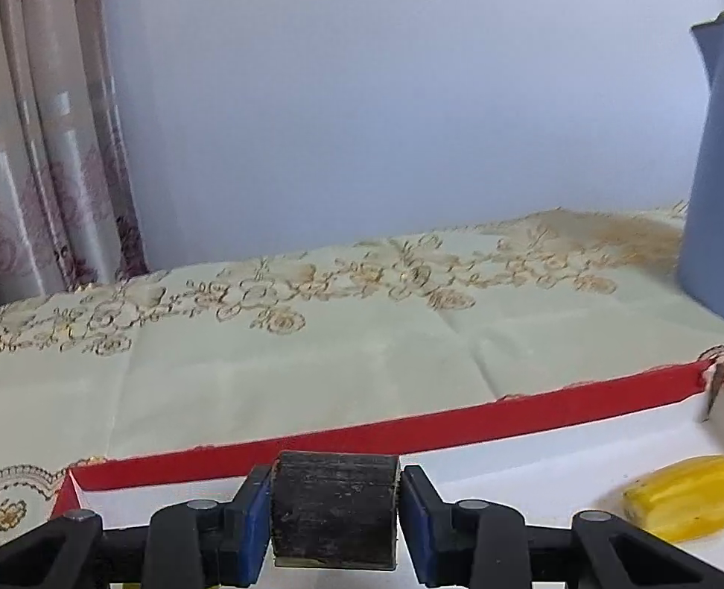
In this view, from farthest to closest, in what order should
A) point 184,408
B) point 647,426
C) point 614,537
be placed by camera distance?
point 184,408 > point 647,426 > point 614,537

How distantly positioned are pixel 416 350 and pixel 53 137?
2.614 ft

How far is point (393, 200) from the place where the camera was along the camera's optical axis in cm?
104.0

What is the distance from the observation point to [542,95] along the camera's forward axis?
89.2cm

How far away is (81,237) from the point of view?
2.877 feet

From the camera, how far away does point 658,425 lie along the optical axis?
9.51 inches

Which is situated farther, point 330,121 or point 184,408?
point 330,121

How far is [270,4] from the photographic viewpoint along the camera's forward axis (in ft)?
3.012

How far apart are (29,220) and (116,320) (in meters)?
0.440

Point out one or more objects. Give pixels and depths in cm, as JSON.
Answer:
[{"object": "red tray", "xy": [491, 423], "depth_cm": 22.8}, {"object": "dark cylindrical chunk", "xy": [334, 497], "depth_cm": 13.1}]

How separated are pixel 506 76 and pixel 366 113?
0.856ft

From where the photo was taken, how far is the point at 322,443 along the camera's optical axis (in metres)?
0.217

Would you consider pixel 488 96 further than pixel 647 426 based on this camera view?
Yes

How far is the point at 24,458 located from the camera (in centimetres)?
25.2

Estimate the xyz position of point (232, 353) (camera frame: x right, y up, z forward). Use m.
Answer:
(-0.080, -0.035, 0.336)

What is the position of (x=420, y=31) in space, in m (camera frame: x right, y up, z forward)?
(0.104, 0.457, 0.889)

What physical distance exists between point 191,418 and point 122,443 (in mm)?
40

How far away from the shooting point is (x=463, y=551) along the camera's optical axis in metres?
0.097
